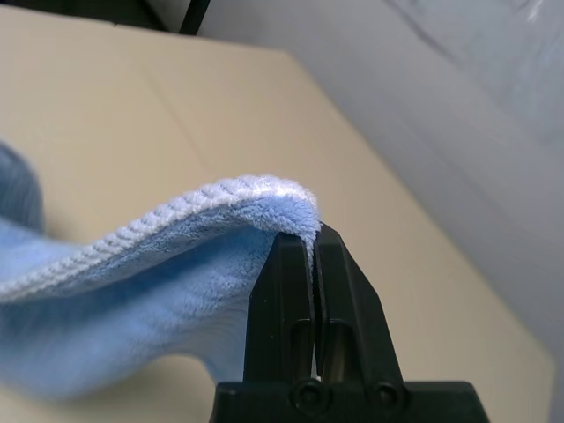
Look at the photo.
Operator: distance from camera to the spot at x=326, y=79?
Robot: 53.3 inches
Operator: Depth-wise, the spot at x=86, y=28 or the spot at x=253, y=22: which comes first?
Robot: the spot at x=86, y=28
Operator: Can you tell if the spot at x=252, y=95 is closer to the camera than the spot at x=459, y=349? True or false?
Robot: false
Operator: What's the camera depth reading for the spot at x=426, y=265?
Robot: 29.2 inches
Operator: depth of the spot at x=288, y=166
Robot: 28.0 inches
